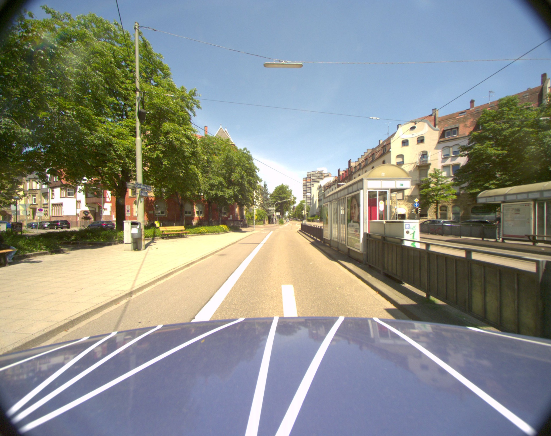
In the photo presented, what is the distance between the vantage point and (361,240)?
5611 mm

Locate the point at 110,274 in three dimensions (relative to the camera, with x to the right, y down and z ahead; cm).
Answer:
(-477, 155, 554)

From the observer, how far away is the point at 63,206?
136 feet

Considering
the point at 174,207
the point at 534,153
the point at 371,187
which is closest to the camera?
the point at 371,187

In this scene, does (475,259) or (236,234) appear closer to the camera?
(475,259)

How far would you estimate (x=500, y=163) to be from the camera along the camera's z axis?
18652mm

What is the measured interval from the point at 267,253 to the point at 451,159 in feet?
134

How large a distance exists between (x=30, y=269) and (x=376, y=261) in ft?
32.4

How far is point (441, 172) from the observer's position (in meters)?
31.4

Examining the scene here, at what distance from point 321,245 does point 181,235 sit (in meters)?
10.6

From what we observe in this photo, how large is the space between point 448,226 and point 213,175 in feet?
72.0

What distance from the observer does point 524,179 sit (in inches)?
708

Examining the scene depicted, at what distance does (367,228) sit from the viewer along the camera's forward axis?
5.59 m

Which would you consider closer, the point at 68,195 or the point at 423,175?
the point at 423,175

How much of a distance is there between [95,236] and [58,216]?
4801cm

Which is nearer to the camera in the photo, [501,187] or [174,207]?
[501,187]

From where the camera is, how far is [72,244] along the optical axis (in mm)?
10814

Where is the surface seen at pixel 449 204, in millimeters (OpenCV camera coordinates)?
(30211, -2746, 33733)

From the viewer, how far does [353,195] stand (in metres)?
6.32

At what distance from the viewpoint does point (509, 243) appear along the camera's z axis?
40.2 feet

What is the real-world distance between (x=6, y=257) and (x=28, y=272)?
2.27ft

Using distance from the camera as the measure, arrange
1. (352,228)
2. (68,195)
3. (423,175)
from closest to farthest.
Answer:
(352,228) → (423,175) → (68,195)

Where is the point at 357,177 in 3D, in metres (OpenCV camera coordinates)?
(23.53, -12.36, 56.60)
